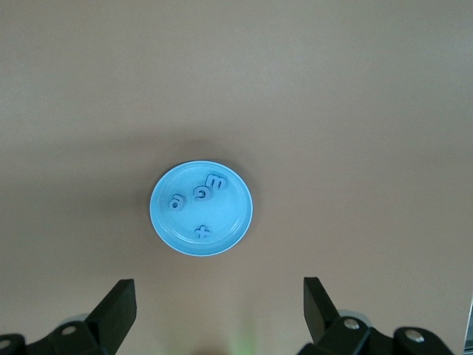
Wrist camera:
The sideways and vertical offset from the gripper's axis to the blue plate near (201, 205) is 5.9 centimetres to the left and 4.0 centimetres down.
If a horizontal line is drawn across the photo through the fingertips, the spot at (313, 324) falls below it.
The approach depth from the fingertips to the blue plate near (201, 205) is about 40.7 centimetres.
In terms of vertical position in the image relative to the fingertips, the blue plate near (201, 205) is further up.
